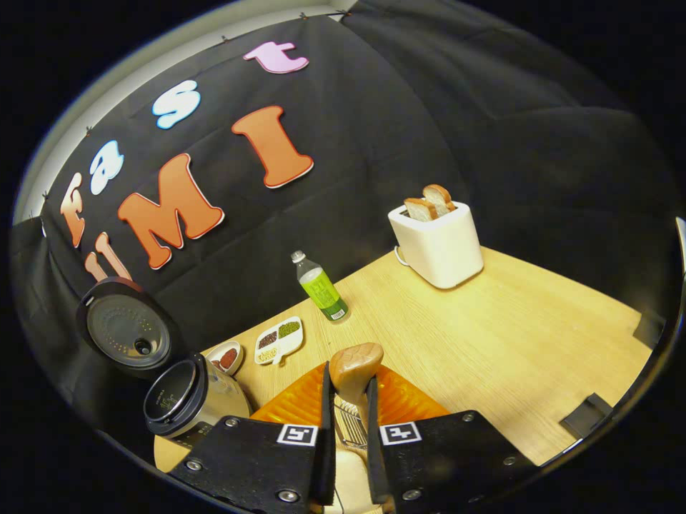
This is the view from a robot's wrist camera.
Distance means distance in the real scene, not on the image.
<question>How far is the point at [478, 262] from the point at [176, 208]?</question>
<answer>approx 0.84 metres</answer>
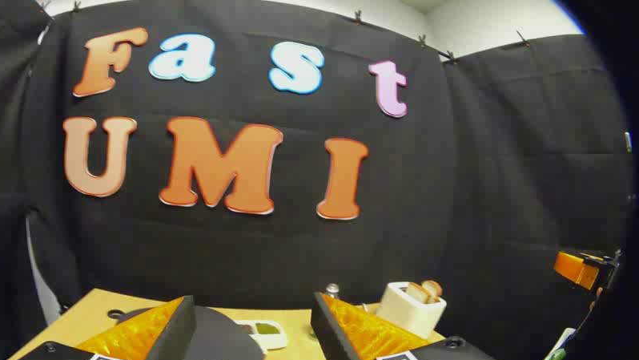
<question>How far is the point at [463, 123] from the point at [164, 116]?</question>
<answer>approx 1.25 metres</answer>
